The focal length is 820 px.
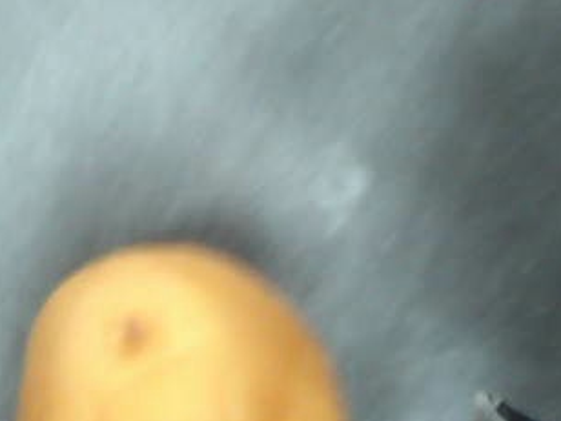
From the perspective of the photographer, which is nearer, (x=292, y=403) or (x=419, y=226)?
(x=292, y=403)

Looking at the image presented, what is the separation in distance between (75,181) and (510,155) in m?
0.10

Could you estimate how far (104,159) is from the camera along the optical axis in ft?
0.59

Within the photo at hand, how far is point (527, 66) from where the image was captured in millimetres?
199

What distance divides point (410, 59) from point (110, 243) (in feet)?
0.27

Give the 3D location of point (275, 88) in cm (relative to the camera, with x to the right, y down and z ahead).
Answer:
(-0.1, -2.8, 18.9)

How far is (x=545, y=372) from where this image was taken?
7.36 inches

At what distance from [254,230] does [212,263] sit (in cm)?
3.8

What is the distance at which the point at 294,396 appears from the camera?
0.13 meters

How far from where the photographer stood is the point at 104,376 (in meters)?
0.13

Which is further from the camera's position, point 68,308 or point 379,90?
point 379,90

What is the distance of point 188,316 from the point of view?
0.13m

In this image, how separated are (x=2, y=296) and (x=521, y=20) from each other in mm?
134

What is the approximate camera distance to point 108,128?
0.592 feet

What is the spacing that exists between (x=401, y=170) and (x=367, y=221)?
0.01 meters

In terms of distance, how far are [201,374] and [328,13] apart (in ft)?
0.33

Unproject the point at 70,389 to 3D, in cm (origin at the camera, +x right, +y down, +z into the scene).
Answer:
(-3.6, 3.0, 13.6)

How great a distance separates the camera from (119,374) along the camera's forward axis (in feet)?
0.43

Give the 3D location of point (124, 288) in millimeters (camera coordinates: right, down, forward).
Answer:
(-27, 14, 141)

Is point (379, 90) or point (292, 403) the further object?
point (379, 90)

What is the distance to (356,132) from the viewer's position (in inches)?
7.48
